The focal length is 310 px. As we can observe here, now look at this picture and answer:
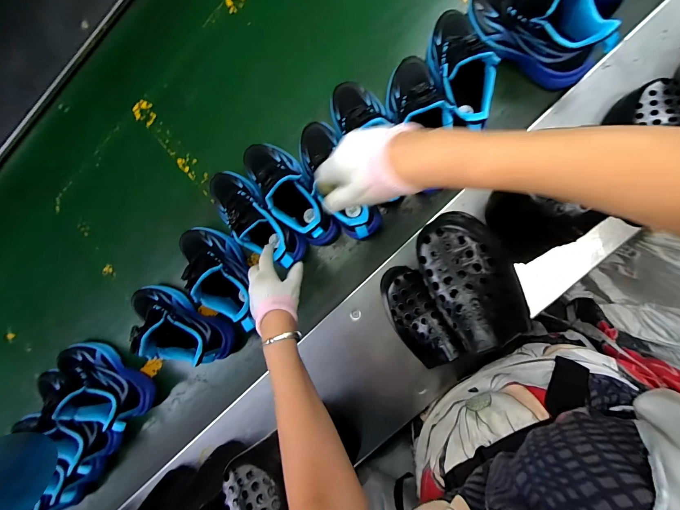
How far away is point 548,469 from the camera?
0.626ft

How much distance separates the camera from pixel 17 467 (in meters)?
0.612

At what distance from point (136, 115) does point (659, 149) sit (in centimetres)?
83.8

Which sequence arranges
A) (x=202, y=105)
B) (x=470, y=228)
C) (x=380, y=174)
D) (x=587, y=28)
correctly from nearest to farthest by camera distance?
(x=380, y=174)
(x=470, y=228)
(x=587, y=28)
(x=202, y=105)

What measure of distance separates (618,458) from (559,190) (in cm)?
16.8

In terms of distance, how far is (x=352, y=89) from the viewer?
537 millimetres

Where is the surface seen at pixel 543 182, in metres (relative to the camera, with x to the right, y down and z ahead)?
(0.144, -0.052, 0.217)

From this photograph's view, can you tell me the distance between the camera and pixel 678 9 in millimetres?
482

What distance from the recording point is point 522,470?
206 millimetres

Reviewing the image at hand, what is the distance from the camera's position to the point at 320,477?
333 millimetres

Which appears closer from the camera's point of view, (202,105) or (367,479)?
(367,479)

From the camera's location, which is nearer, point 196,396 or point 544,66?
point 544,66

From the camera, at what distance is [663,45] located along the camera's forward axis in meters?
0.487

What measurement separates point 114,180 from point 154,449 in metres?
0.636

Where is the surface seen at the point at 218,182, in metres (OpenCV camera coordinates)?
(-0.233, -0.140, 0.586)

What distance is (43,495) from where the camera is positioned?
2.031 feet

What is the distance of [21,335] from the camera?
760 mm

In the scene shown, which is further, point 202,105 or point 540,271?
point 202,105

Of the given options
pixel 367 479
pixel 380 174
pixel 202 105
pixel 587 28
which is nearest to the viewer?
pixel 380 174

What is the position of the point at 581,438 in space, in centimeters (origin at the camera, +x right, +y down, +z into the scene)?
(15.6, 11.9, 19.7)

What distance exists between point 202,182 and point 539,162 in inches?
24.23

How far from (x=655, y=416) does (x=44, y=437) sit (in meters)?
0.924

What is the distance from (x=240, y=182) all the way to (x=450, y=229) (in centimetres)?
41.0
